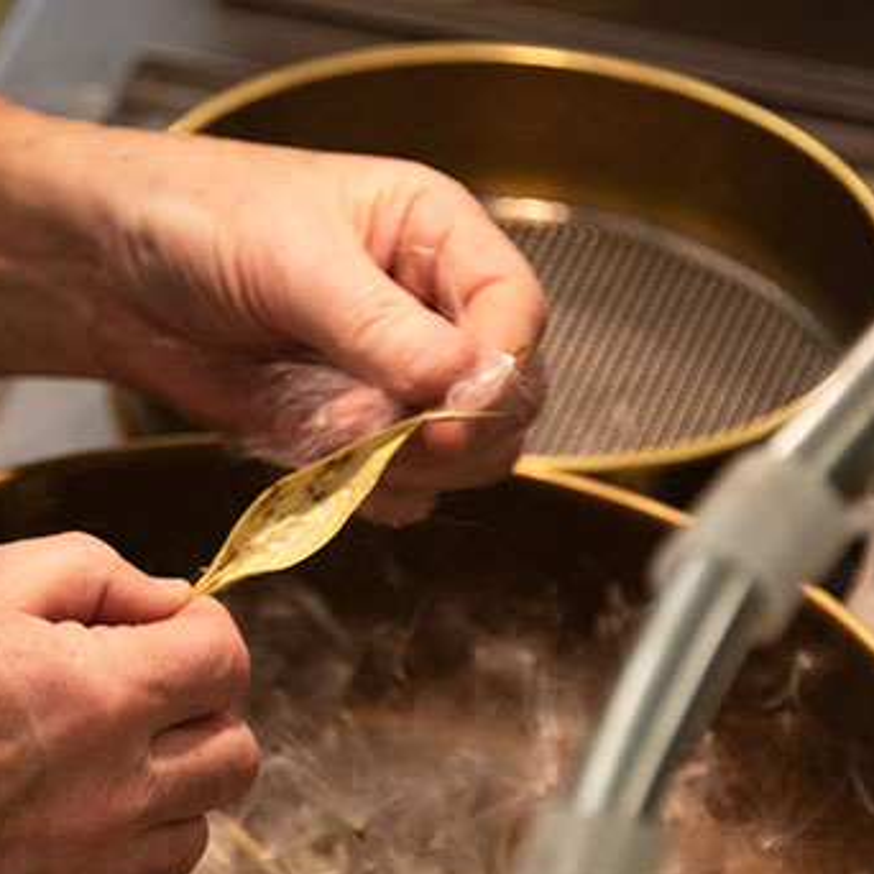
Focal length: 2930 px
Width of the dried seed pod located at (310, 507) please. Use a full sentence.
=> A gripper closing on the dried seed pod located at (310, 507) needs an opening of about 1.8 centimetres.
